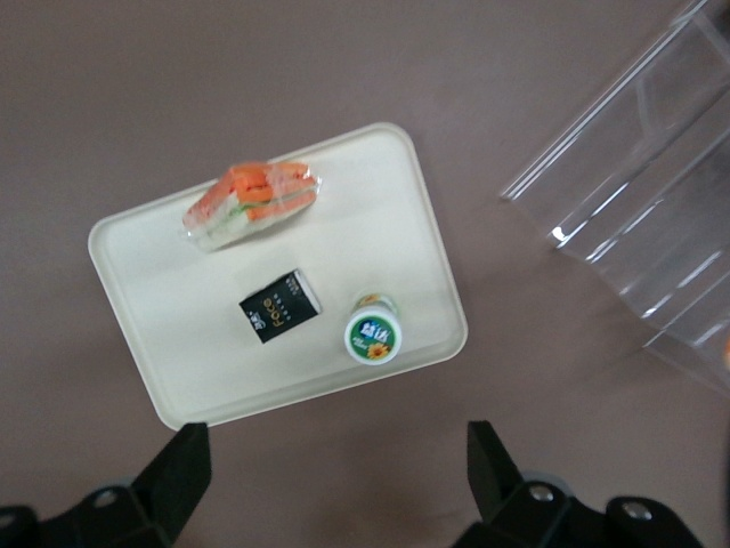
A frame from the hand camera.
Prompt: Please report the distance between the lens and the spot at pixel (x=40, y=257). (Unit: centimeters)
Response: 50.9 cm

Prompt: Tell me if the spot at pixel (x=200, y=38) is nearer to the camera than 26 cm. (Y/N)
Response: N

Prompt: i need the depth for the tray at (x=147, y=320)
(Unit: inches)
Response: 20.2 in

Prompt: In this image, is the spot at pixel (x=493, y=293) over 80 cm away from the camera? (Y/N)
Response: N

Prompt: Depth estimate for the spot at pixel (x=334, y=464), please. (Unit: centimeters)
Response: 53.3 cm

